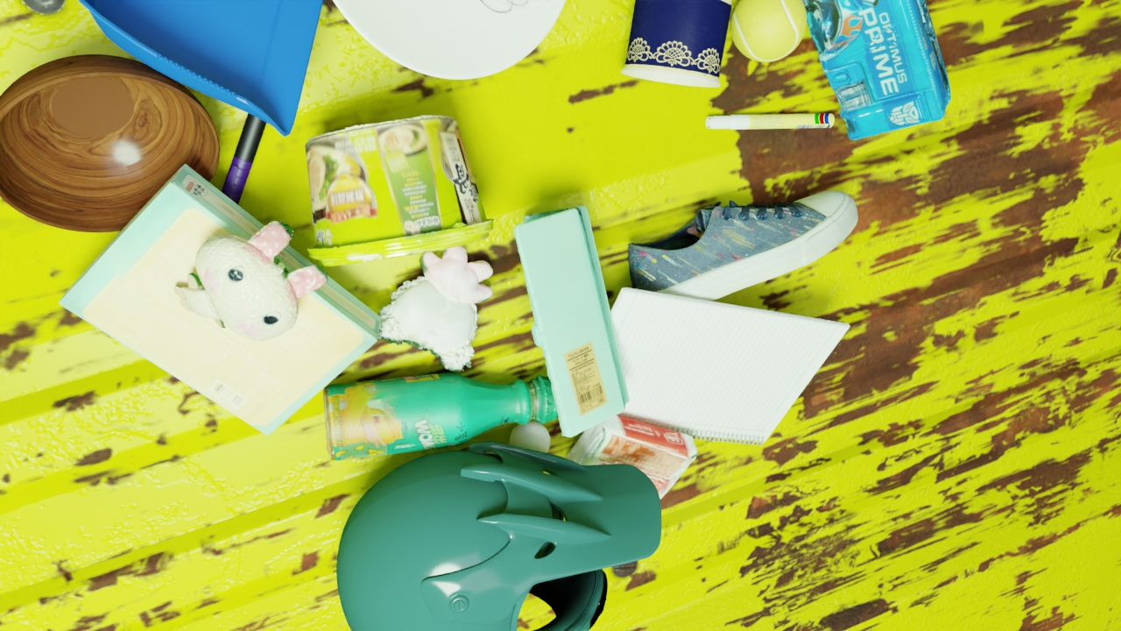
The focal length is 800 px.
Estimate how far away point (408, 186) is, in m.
0.579
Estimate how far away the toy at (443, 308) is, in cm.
71.7
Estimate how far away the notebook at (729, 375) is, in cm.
79.4
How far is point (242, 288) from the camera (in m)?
0.559
